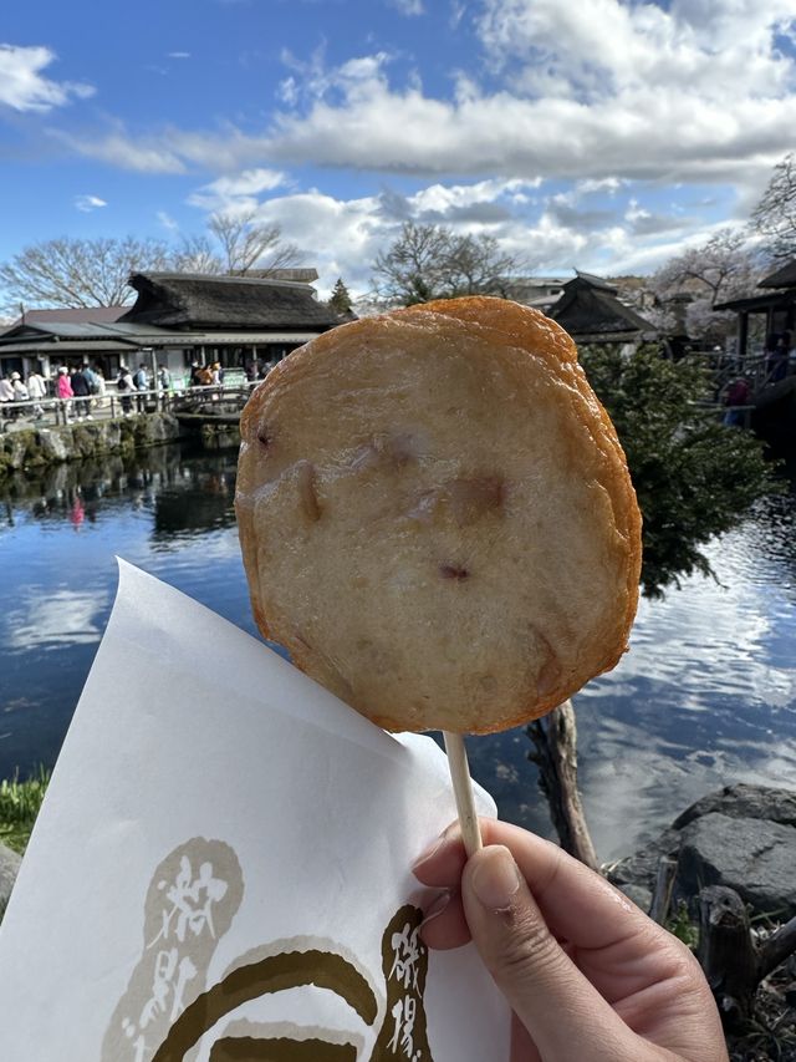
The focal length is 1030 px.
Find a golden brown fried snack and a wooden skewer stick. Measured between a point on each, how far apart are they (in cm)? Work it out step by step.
Golden brown fried snack: pixel (438, 518), depth ≈ 24.9 cm
Wooden skewer stick: pixel (463, 791), depth ≈ 26.3 cm
Gap across the image ≈ 7.0 cm
Depth gap = 26.3 - 24.9 = 1.4 cm
Distance = √(gap across the image² + depth gap²) = √(7.0² + 1.4²) = 7.1 cm
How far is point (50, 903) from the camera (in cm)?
23.3
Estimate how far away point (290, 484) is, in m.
0.26
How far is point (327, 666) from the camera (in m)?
0.27
